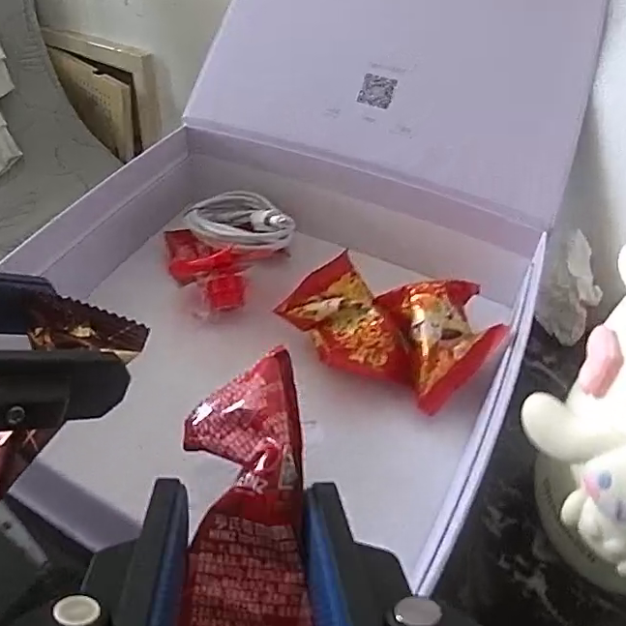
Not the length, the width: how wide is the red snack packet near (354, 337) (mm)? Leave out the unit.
37
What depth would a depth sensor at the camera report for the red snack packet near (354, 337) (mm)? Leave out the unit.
266
